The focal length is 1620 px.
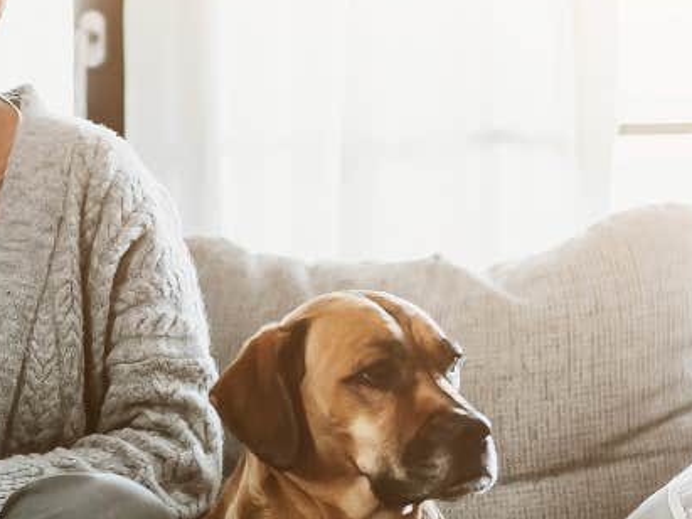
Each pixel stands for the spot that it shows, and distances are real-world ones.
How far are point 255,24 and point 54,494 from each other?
1.61 meters

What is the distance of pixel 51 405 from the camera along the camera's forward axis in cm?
169

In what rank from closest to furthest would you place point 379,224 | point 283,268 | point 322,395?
point 322,395 → point 283,268 → point 379,224

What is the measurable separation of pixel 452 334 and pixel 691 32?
129 cm

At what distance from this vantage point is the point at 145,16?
2.91m

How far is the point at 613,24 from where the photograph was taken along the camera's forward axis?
269cm

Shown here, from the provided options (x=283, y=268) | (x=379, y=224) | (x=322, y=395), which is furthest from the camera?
(x=379, y=224)

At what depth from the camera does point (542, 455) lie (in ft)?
6.10

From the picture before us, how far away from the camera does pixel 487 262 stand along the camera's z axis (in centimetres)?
273

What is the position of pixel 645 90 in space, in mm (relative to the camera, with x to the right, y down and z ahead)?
(543, -305, 3007)

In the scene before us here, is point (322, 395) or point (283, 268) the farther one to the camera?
point (283, 268)

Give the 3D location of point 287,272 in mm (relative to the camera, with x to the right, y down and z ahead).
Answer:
(-75, 17, 2045)

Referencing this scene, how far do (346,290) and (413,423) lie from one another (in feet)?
1.59

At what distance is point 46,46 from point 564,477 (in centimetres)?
247

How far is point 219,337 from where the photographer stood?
2.01 m

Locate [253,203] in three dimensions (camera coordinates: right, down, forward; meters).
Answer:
(-0.16, -0.10, 2.85)

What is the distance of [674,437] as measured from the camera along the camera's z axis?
1.87m

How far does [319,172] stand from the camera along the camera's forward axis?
281cm

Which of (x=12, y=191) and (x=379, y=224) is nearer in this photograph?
(x=12, y=191)

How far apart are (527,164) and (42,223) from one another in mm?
1167

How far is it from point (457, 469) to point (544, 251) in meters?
0.58

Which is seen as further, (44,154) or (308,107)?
(308,107)

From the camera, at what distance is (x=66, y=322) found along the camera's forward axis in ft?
5.60
